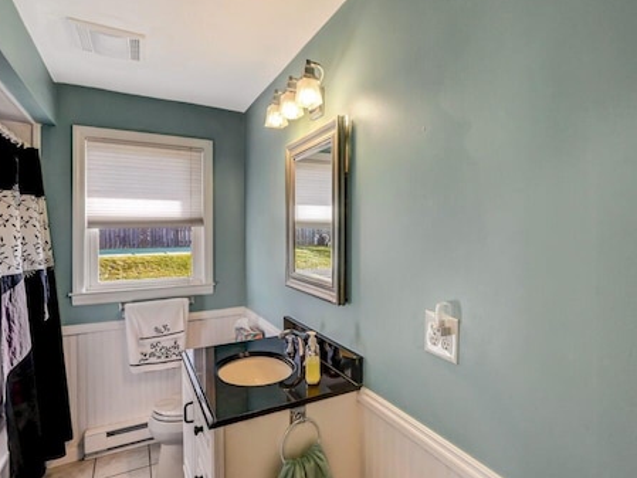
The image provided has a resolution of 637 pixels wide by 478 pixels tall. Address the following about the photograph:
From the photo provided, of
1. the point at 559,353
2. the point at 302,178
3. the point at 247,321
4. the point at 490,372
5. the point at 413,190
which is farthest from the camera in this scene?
the point at 247,321

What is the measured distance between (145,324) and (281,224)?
1217 millimetres

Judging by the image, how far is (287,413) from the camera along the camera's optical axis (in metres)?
1.27

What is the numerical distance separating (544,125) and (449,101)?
1.01ft

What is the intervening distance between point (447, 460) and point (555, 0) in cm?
116

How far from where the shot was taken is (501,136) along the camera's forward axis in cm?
87

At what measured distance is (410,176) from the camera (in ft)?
3.82

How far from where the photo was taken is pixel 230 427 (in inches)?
46.9

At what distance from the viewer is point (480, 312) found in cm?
92

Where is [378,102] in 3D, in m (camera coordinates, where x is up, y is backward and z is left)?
(0.49, -1.32, -0.22)

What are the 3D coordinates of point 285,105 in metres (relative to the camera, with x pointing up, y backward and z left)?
(0.60, -1.67, 0.14)

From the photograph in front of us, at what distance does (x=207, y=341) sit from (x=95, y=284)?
85cm

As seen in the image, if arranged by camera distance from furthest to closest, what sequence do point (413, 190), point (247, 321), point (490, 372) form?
point (247, 321)
point (413, 190)
point (490, 372)

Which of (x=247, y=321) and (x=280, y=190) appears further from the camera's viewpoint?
(x=247, y=321)

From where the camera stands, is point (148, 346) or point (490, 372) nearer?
point (490, 372)

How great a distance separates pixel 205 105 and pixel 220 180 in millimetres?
552

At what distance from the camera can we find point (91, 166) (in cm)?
250

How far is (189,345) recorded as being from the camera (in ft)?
8.94

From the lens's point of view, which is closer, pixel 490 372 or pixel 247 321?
pixel 490 372

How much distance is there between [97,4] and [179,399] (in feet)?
7.01

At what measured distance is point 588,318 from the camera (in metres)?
0.69

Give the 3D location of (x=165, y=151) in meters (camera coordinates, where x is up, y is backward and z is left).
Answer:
(0.62, -2.67, 1.07)

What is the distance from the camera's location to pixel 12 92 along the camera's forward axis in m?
1.82
